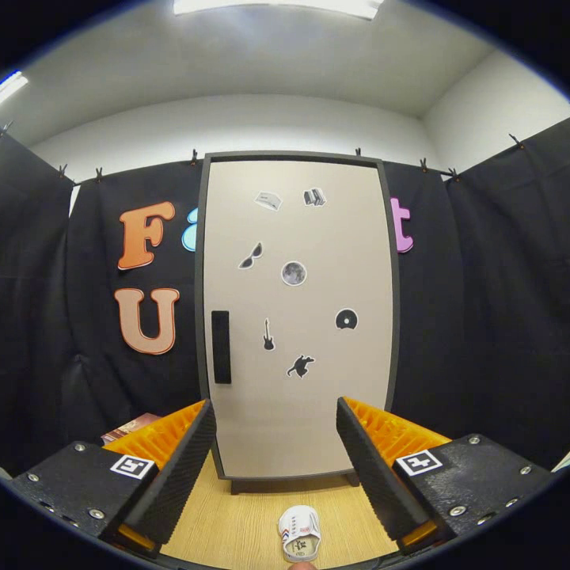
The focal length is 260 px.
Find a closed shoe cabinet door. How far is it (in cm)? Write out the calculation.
Location: (296, 317)
Opposite edges: (203, 316), (397, 316)
Apparent size = 397 − 203 = 194 px
Actual size ≈ 35.1 cm
Distance from the camera = focal length × actual size ÷ apparent size = 260 × 35.1 ÷ 194 = 47.0 cm
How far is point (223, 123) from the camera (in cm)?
125.5
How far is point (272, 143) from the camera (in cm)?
125.9
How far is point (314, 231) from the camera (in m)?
0.450
